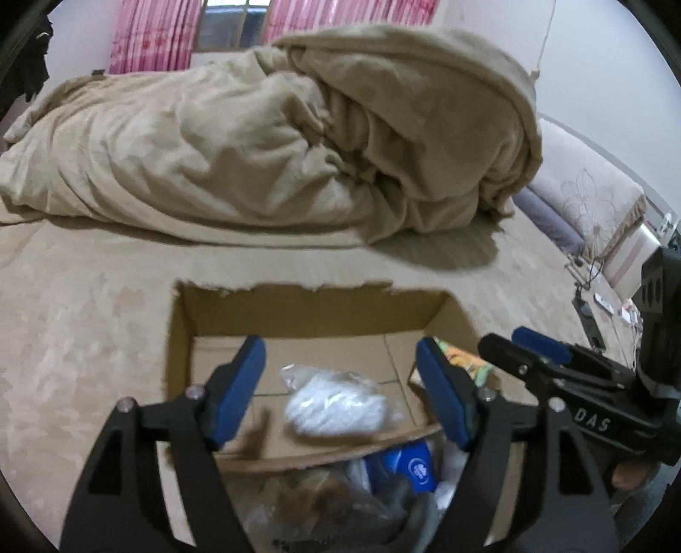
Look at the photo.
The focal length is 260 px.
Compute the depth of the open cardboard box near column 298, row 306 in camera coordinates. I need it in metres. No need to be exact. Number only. 0.21
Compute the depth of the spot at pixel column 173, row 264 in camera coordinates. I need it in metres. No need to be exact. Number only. 0.27
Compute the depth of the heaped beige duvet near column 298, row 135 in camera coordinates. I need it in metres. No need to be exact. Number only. 0.29
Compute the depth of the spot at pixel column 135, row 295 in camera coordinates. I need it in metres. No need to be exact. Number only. 0.22
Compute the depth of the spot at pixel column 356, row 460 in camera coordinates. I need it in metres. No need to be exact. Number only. 0.15
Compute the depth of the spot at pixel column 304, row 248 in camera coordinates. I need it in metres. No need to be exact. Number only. 0.35
